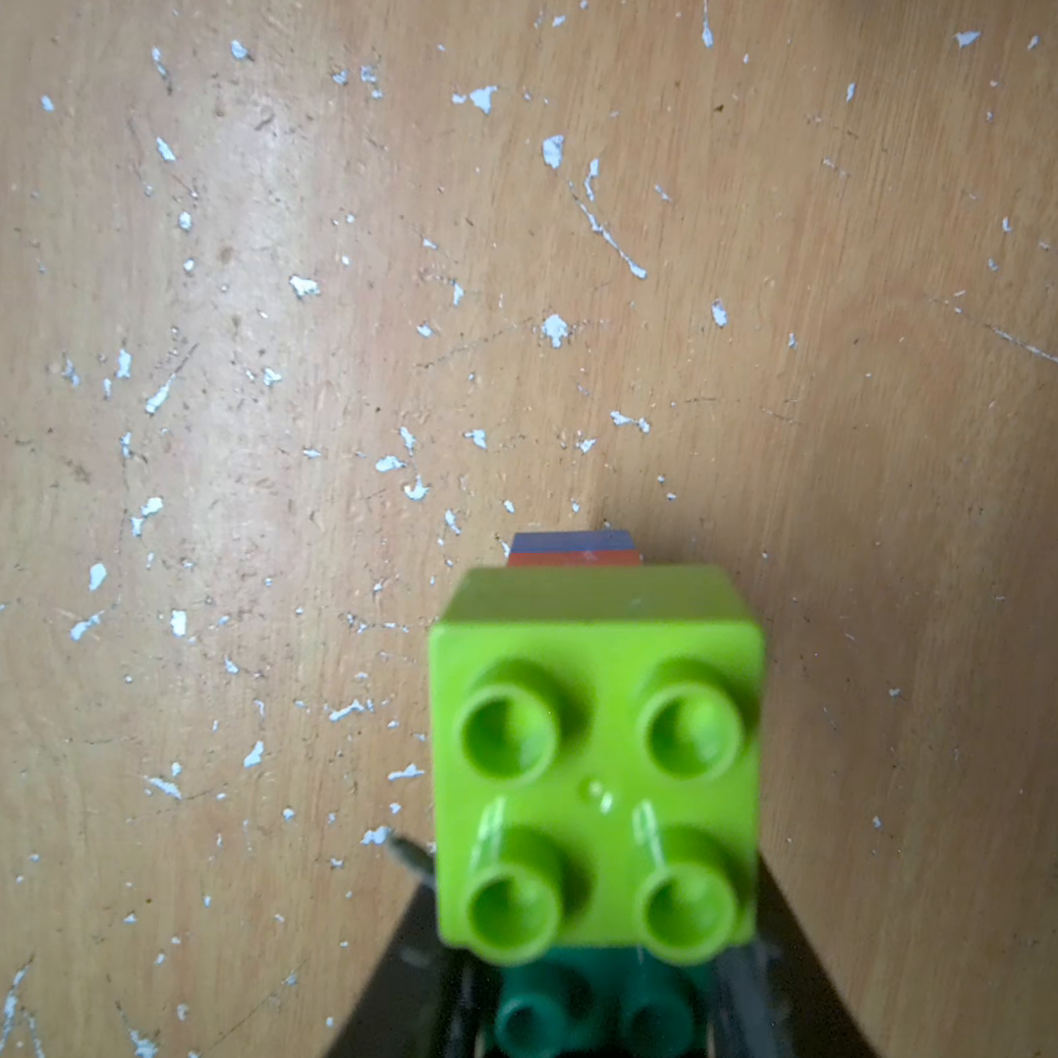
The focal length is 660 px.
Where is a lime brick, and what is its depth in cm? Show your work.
Position in the image: (597, 672)
Opposite edges: (432, 765), (758, 765)
Size in pixels = 758 − 432 = 326 px
Actual size ≈ 3.0 cm
Distance from the camera = focal length × actual size / size in pixels = 660 × 3.0 / 326 = 6.1 cm
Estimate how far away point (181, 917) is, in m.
0.236
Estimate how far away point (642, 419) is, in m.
0.213
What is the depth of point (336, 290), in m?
0.205
